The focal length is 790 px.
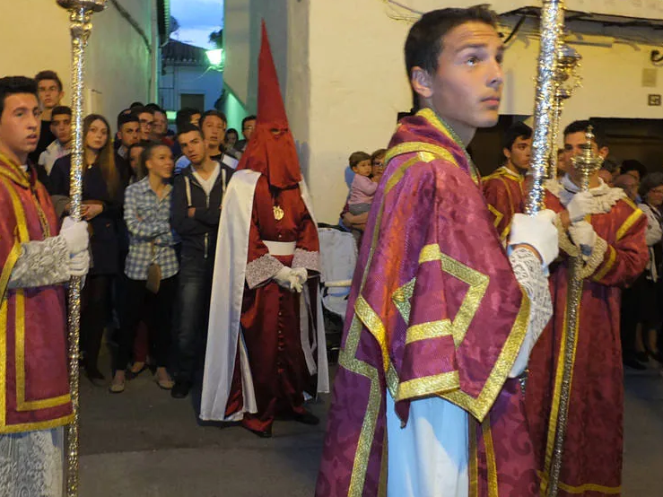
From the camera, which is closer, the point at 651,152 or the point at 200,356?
the point at 200,356

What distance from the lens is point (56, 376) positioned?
3308mm

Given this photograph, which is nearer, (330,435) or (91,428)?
(330,435)

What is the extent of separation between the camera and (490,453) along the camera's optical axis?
7.19 ft

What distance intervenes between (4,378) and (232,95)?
503 inches

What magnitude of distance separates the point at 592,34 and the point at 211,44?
84.6 ft

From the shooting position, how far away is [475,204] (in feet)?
6.88

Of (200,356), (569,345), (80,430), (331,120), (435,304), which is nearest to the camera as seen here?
(435,304)

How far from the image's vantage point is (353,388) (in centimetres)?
223

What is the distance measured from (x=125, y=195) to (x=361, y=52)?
3.54m

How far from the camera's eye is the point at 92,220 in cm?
623

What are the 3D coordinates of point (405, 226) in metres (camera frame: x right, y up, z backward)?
(0.19, 0.06, -2.10)

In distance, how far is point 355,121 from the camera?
871 cm

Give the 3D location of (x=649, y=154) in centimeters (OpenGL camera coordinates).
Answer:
(399, 118, -1016)

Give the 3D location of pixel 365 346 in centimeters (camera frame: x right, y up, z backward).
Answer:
(9, -27, -220)

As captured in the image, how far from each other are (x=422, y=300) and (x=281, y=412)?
3.85 metres

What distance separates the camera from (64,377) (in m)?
3.36

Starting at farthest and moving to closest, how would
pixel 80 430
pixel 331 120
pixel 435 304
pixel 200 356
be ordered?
pixel 331 120 → pixel 200 356 → pixel 80 430 → pixel 435 304

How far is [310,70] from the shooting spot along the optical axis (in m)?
8.57

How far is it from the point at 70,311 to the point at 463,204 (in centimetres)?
211

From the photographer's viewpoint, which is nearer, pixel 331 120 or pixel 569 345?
pixel 569 345

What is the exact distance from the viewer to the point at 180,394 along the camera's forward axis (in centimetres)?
610

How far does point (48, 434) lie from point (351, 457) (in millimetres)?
1648
